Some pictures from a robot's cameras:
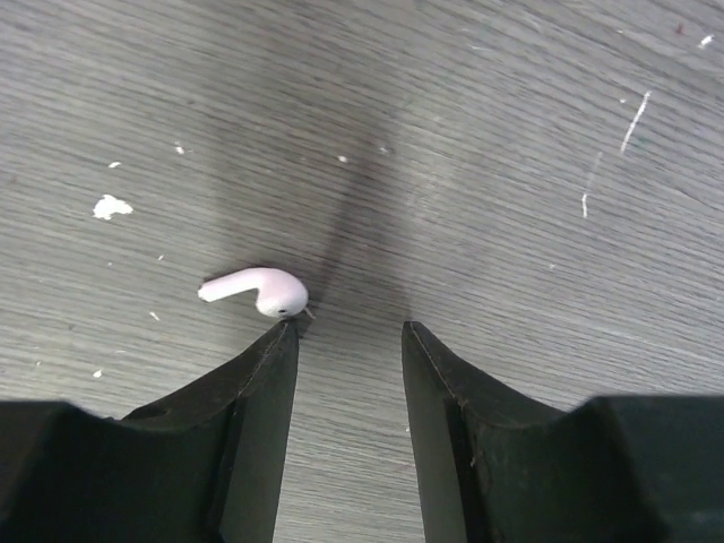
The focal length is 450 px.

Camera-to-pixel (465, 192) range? Close to 5.3 inches.
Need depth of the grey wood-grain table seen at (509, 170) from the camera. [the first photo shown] It's roughly 5.2 inches from the lens.
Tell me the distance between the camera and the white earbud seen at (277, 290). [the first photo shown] Close to 5.5 inches.
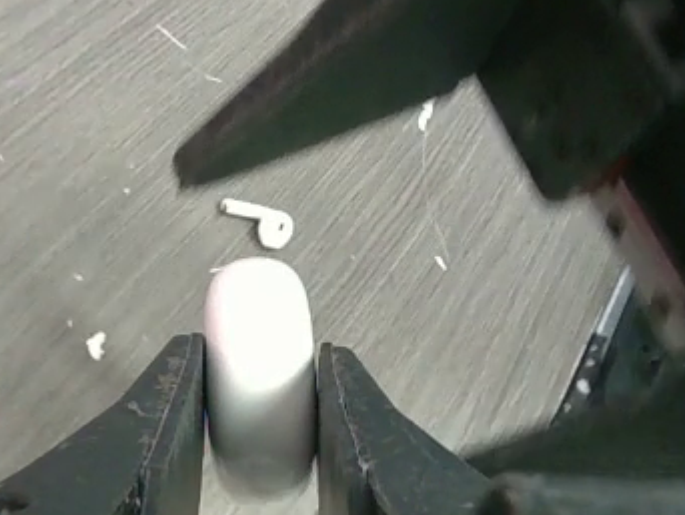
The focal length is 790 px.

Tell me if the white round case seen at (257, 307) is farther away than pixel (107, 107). No.
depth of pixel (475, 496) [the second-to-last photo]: Roughly 2.4 inches.
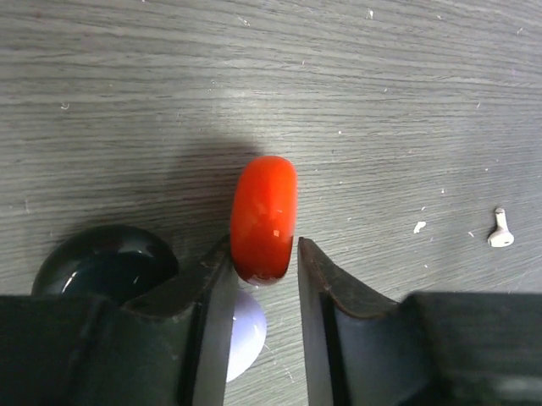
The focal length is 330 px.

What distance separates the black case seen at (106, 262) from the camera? It's about 4.2 inches away.
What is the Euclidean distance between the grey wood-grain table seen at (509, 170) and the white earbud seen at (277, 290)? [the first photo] 3.1 inches
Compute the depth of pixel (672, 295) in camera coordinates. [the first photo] Estimated at 6.2 inches.
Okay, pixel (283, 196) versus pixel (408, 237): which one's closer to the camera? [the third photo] Pixel (283, 196) is in front.
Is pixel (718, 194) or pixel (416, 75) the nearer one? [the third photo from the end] Pixel (416, 75), I think.
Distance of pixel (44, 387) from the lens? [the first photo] It's 6.0 inches away.
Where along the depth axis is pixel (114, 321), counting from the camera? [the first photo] The depth is 5.7 inches.
